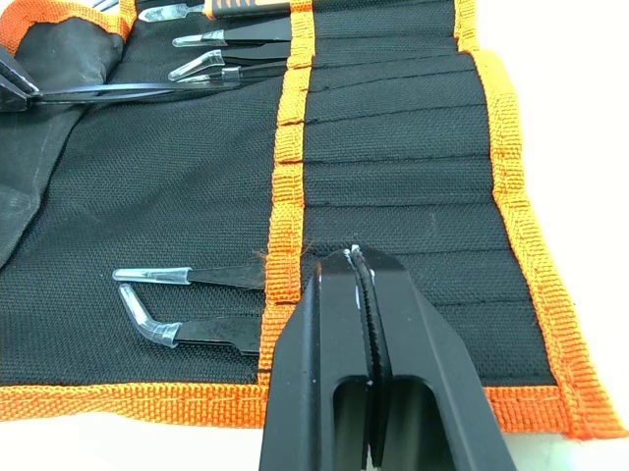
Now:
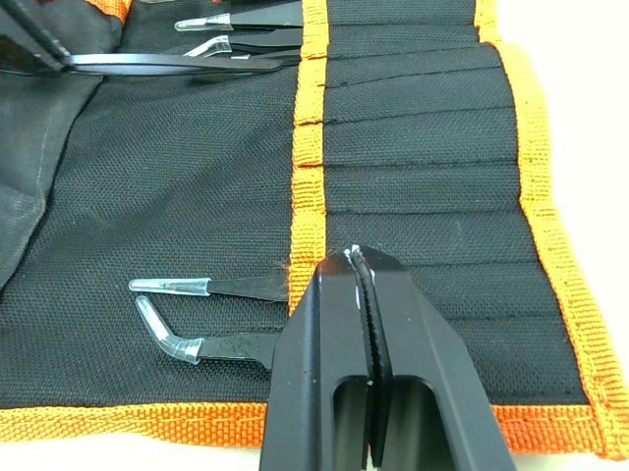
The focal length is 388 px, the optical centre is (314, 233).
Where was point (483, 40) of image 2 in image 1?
[461, 49]
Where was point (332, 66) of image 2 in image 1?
[316, 73]
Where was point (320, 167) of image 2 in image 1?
[300, 163]
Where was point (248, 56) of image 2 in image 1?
[238, 68]
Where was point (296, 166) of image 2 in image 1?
[277, 162]
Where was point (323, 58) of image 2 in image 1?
[308, 67]
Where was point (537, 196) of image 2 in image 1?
[509, 189]
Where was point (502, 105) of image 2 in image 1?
[475, 103]
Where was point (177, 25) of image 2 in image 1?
[174, 41]
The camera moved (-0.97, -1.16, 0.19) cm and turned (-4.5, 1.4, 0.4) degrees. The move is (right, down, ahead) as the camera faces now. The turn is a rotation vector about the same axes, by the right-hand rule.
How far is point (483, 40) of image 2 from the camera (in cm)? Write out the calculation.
In image 1: (461, 49)
Lens distortion: small
Corrected for the turn = (461, 49) rotated by (4.5, -1.4, -0.4) degrees = (455, 11)
Disparity in y = 11 - 40 = -29 px
Pixels from centre = 11 - 233 = -222 px
Depth = (focal length × move down - pixels from centre × move ahead) / disparity = (388 × (-1.16) - (-222) × 0.19) / (-29) = (-450.08 - (-42.18)) / (-29) = -407.9 / (-29) = 14.1 cm
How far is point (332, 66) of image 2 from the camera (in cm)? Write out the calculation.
In image 1: (316, 73)
Lens distortion: small
Corrected for the turn = (316, 73) rotated by (4.5, -1.4, -0.4) degrees = (305, 36)
Disparity in y = 36 - 66 = -30 px
Pixels from centre = 36 - 233 = -197 px
Depth = (focal length × move down - pixels from centre × move ahead) / disparity = (388 × (-1.16) - (-197) × 0.19) / (-30) = (-450.08 - (-37.43)) / (-30) = -412.65 / (-30) = 13.8 cm
